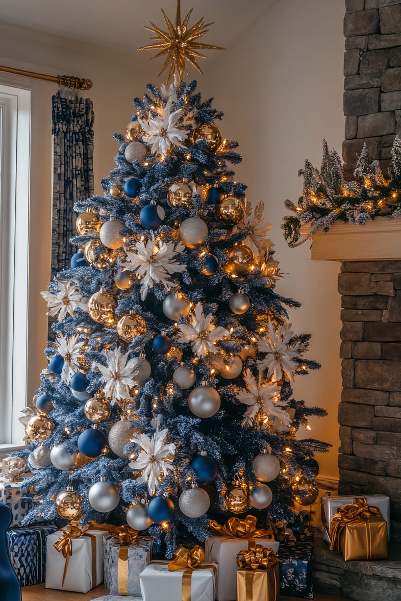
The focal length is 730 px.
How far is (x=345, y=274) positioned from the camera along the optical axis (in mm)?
3750

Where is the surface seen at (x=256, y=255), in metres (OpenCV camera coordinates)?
(0.26, -0.21, 3.42)

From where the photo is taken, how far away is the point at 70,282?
3492 mm

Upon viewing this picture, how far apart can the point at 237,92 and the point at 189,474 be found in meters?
2.92

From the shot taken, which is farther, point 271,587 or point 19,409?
point 19,409

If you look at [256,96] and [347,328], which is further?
[256,96]

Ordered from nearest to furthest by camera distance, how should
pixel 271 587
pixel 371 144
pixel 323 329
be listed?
pixel 271 587
pixel 371 144
pixel 323 329

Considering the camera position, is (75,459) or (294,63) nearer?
(75,459)

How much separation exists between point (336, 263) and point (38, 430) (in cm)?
203

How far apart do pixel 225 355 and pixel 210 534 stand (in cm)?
82

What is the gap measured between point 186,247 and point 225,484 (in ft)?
3.51

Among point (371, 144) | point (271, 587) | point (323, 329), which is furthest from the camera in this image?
point (323, 329)

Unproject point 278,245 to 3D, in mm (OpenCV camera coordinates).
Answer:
(504, -353, 4686)

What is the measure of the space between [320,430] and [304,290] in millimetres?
874

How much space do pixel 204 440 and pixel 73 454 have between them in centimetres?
67

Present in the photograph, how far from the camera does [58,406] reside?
3506 mm

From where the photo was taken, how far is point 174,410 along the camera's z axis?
320cm

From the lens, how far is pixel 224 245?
332cm

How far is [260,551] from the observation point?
10.1 feet

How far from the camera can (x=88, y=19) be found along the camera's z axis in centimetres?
434

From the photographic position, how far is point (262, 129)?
4822mm

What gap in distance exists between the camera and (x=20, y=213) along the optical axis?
4301mm

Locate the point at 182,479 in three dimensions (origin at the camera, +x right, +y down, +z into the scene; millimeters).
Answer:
(-76, 754, 3037)
